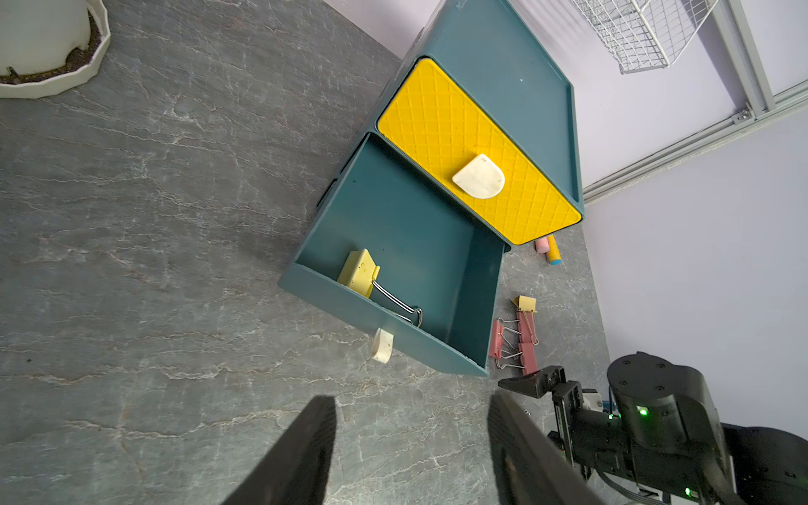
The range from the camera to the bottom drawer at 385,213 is thirty centimetres.
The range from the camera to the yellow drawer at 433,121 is twenty-one centimetres.
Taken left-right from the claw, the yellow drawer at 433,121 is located two centimetres to the right.
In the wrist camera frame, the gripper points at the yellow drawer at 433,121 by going up.
